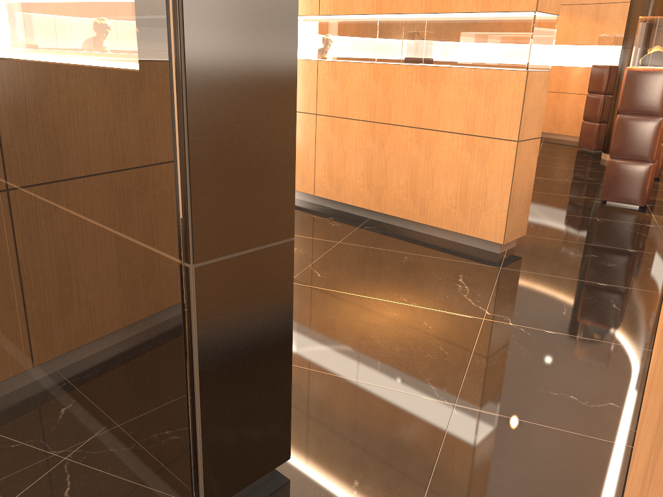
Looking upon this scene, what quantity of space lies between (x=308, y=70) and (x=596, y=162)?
5.81 metres

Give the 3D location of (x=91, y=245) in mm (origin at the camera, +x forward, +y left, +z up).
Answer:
(1353, 565, 7)

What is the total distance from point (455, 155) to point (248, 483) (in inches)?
135

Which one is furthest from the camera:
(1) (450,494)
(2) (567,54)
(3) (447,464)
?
(2) (567,54)

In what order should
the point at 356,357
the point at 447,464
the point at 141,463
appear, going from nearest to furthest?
1. the point at 141,463
2. the point at 447,464
3. the point at 356,357

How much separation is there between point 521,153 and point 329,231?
5.74 feet

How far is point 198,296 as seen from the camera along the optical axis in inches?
65.3

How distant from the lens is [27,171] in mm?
1185

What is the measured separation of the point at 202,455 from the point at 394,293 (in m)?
2.23

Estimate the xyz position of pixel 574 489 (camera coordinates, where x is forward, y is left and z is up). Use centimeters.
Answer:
(215, -91, -90)

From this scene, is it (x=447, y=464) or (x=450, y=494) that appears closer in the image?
(x=450, y=494)

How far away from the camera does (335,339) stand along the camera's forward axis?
3214mm

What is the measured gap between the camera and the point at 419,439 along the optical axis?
2.40 metres

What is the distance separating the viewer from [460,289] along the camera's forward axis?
3.98 meters

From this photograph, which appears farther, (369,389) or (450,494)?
(369,389)

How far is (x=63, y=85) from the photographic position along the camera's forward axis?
1213 millimetres

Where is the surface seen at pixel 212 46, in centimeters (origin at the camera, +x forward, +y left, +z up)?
(149, 31, 52)

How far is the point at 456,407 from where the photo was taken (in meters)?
2.63

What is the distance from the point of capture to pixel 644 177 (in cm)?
628

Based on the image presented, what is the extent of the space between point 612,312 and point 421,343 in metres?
1.41

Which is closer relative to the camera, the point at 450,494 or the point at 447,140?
the point at 450,494

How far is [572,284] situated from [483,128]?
1382mm

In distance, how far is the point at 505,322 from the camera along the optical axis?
11.5 ft
